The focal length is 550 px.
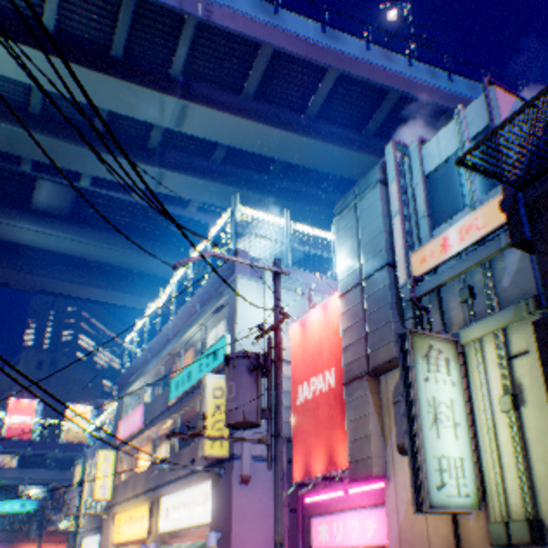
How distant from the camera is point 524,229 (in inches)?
275

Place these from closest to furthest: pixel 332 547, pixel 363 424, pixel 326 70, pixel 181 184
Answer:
pixel 363 424 → pixel 332 547 → pixel 326 70 → pixel 181 184

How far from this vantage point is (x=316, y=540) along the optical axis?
1512 cm

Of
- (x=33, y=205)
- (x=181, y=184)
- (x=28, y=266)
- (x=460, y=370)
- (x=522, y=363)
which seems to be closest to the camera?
(x=522, y=363)

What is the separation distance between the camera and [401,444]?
12070mm

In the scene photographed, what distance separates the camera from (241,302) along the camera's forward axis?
18.5 metres

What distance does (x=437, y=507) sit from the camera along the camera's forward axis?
358 inches

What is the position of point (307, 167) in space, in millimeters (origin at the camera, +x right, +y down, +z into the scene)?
(2037, -5818, 31627)

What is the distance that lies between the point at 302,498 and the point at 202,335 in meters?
7.62

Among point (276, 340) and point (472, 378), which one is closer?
point (472, 378)

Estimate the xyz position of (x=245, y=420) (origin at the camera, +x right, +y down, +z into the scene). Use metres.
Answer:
(-0.57, 3.16, 11.67)

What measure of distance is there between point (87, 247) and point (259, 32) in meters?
21.8

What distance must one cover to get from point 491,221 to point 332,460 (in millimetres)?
7375

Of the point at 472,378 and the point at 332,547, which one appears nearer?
the point at 472,378

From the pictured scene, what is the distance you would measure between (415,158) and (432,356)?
5.71 m

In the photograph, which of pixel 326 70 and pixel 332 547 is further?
pixel 326 70

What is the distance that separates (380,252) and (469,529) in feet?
22.5

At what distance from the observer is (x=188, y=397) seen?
68.0 ft

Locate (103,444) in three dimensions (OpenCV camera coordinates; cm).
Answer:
(-1373, 1409, 4543)

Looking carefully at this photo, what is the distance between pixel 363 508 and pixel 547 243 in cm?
947

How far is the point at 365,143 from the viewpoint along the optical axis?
31197 millimetres

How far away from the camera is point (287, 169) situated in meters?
34.1

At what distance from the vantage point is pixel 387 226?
14300mm
